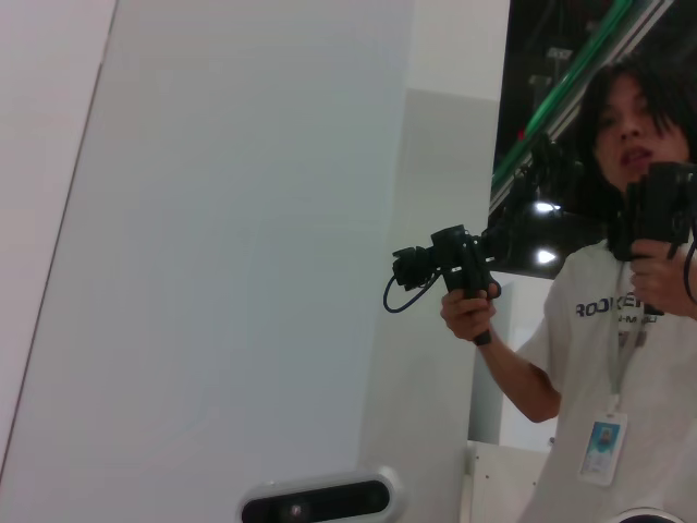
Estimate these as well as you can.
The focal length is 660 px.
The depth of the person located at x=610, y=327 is 96.3 centimetres.
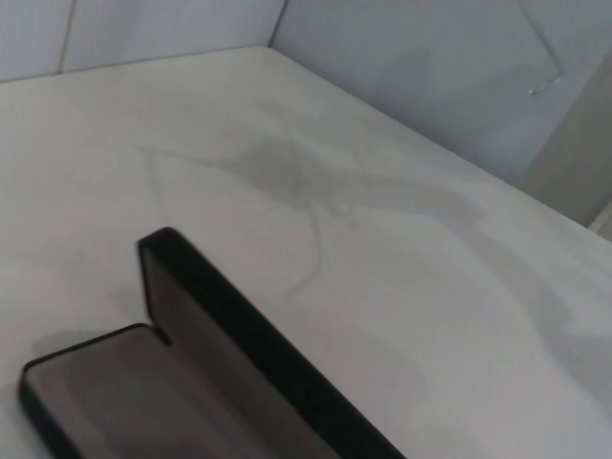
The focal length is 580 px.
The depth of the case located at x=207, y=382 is 28.9 centimetres.
